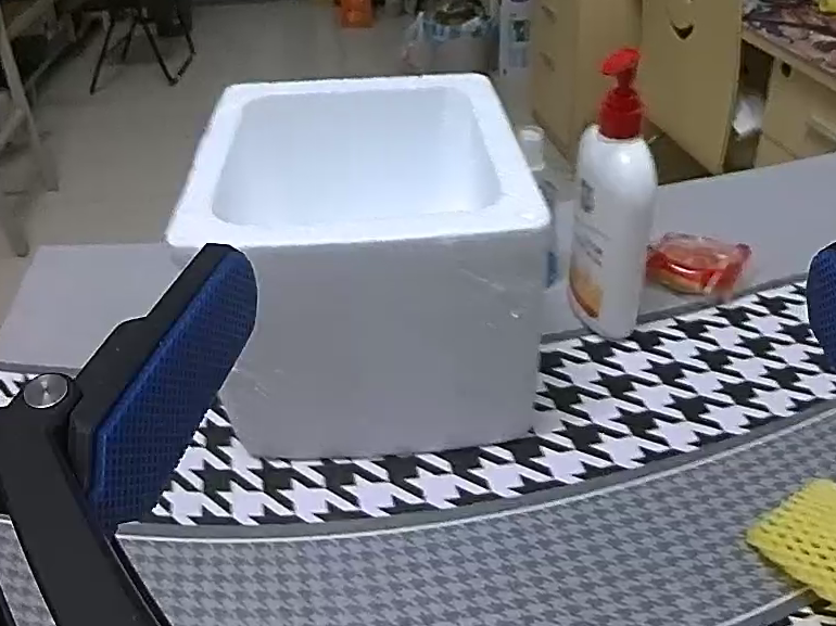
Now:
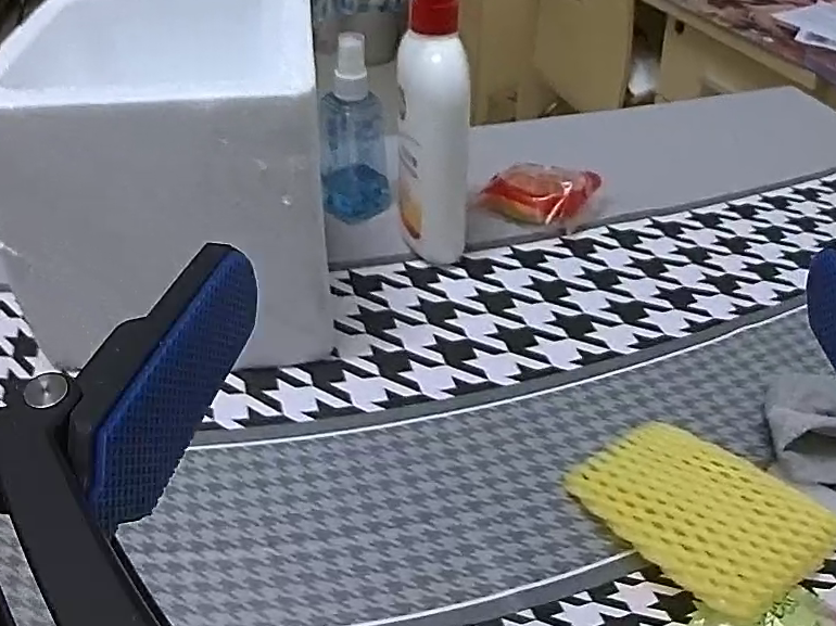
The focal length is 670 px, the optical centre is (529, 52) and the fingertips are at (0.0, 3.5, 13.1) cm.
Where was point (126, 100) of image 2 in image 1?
[365, 239]
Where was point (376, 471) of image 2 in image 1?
[583, 537]
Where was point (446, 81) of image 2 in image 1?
[636, 182]
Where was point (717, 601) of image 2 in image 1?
out of view
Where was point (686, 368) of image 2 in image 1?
out of view
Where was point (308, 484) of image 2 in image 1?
[524, 554]
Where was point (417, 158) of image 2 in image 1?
[602, 248]
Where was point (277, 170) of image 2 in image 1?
[513, 292]
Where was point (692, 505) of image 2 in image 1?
out of view
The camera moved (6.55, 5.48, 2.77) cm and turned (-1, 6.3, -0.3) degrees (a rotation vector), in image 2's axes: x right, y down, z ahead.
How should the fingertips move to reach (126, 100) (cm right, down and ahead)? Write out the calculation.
In image 1: (365, 239)
Lens distortion: too large to triangulate
Depth by eye ≈ 23.5 cm
Right of the camera ≈ -16.3 cm
Down from the camera ≈ 1.9 cm
From the fingertips = (right, down, depth) - fingertips = (-16.3, 1.9, 23.5) - (0.0, 3.5, 13.1) = (-16.3, -1.6, 10.4) cm
Between the fingers? no
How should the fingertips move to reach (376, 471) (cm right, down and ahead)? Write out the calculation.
In image 1: (583, 537)
Lens distortion: too large to triangulate
Depth by eye ≈ 25.6 cm
Right of the camera ≈ -7.0 cm
Down from the camera ≈ 19.1 cm
From the fingertips = (right, down, depth) - fingertips = (-7.0, 19.1, 25.6) - (0.0, 3.5, 13.1) = (-7.0, 15.6, 12.5) cm
Between the fingers? no
